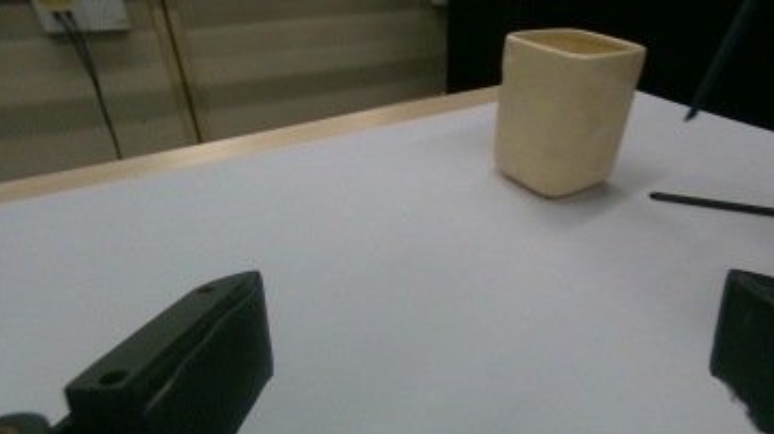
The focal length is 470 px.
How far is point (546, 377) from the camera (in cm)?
22.5
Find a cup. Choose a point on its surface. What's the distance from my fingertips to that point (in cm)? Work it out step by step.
Where the fingertips would meet: pixel (482, 288), depth ≈ 11.4 cm
Cup: pixel (567, 105), depth ≈ 32.2 cm
Forward = object depth - fingertip depth = 32.2 - 11.4 = 20.8 cm
Right of the fingertips ≈ 7.7 cm
Down from the fingertips ≈ -11.3 cm
Straight-line distance = sqrt(forward^2 + right^2 + down^2) = sqrt(20.8^2 + 7.7^2 + (-11.3)^2) = 24.9 cm
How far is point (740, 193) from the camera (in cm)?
39.7
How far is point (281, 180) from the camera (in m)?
0.37
